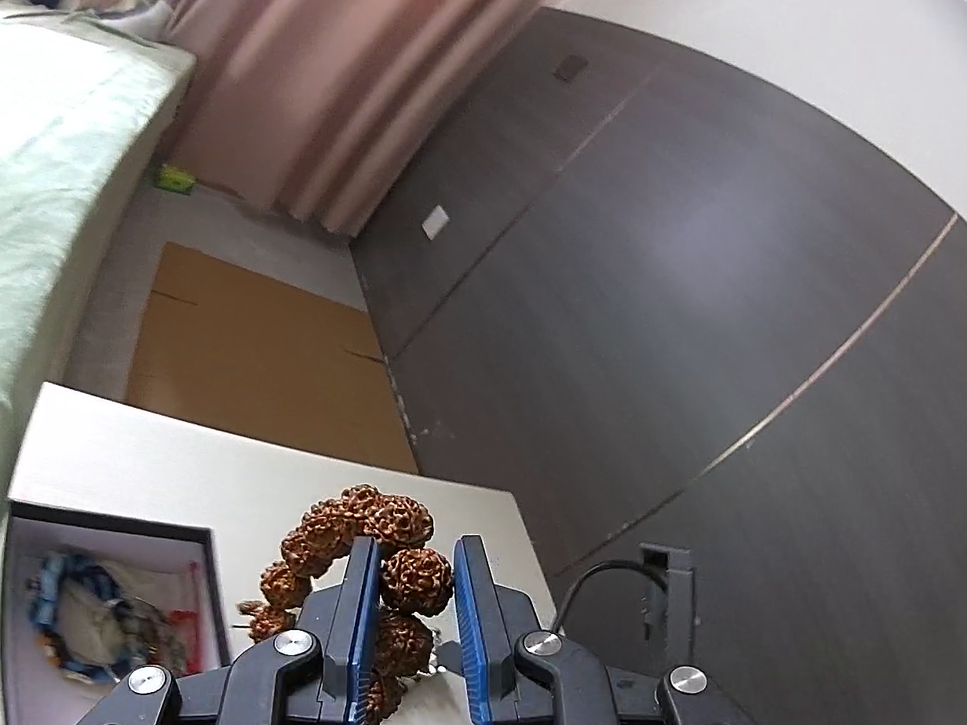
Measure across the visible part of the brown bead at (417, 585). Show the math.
Physical size ≈ 1.6 cm
Opposite edges: (417, 548), (417, 612)
Apparent size = 612 - 548 = 64 px
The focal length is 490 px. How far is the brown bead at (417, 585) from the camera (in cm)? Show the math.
Depth = focal length · physical size / apparent size = 490 · 1.6 / 64 = 12.2 cm
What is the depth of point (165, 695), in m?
0.061
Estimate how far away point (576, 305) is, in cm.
86.9
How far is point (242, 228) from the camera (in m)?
1.339
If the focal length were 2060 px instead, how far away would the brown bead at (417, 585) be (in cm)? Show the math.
Depth = focal length · physical size / apparent size = 2060 · 1.6 / 64 = 51.5 cm
